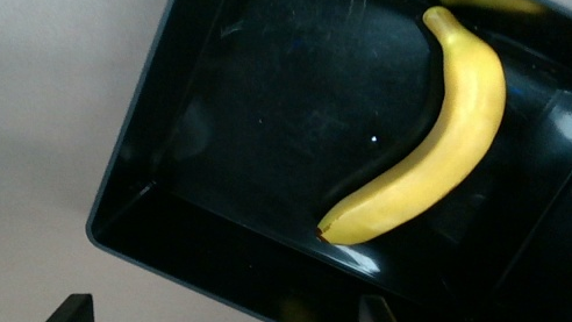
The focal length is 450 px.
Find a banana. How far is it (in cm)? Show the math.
Pixel: (399, 194)
Edge pixels: (379, 235), (478, 37)
Size in the image = sqrt((478 - 379)^2 + (235 - 37)^2) = 221 px
True size ≈ 16.8 cm
Depth = focal length * true size / size in the image = 450 * 16.8 / 221 = 34.2 cm
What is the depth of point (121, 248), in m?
0.281
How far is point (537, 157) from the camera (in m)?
0.370
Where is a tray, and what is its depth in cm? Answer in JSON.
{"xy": [291, 81], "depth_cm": 36.6}
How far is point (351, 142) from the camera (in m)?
0.374
